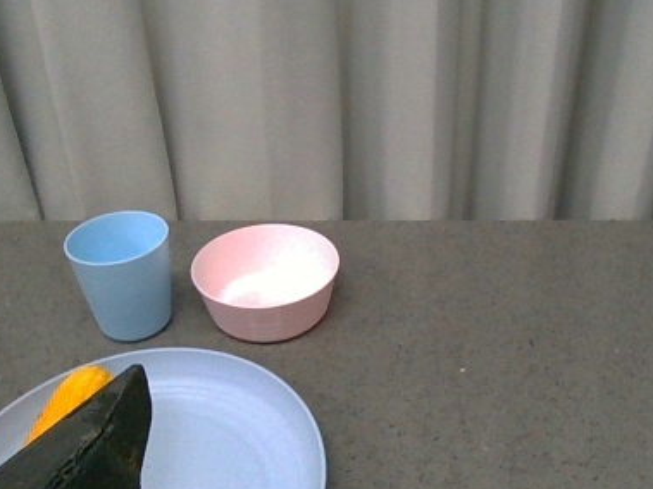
What depth would a depth sensor at the camera report for the spot at (636, 266)? Tell me briefly. Answer: Maybe 0.623m.
How much farther from the camera is the spot at (390, 221) than the spot at (428, 334)? Answer in a sentence. Answer: Depth difference is 0.163m.
What's the depth to the spot at (498, 362)? Tell me briefly. Answer: Looks like 0.515m.
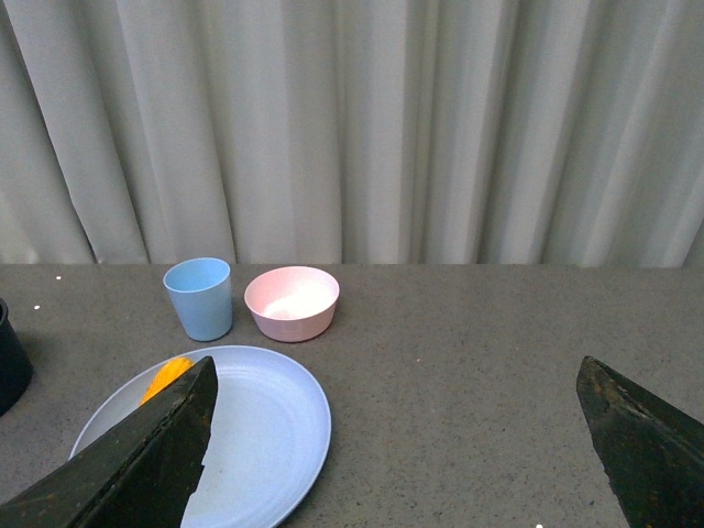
What depth would a depth sensor at the camera report for the spot at (94, 414)? Tell me briefly. Answer: Maybe 0.411m.
What's the depth to the spot at (437, 354)? Tell me briefly. Answer: Looks like 0.518m.
